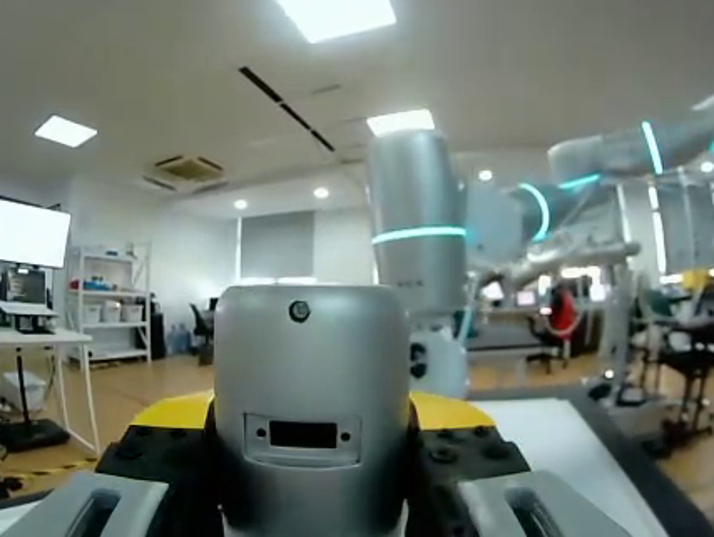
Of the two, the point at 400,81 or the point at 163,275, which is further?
the point at 163,275

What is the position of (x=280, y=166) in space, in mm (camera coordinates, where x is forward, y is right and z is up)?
(4260, -958, 1284)

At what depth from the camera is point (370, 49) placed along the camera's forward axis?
7.059 feet

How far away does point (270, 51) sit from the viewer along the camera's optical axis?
2081 millimetres

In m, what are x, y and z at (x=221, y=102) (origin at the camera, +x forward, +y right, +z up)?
(2.668, -1.154, 1.433)

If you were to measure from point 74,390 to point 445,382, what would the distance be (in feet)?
11.90

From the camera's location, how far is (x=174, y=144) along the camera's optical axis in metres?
3.31

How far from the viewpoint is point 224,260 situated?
20.422ft

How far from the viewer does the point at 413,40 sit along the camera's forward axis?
6.774 ft

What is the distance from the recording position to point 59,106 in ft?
6.88

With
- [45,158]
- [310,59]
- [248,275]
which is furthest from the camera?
[248,275]

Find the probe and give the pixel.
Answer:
(308,449)

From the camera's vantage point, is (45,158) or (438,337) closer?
(438,337)

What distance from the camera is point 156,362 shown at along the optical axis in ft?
14.00

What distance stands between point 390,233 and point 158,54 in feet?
8.36

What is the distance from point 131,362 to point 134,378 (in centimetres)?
97.2

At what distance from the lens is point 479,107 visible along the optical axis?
2.94 meters

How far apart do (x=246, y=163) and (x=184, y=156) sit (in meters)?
0.78
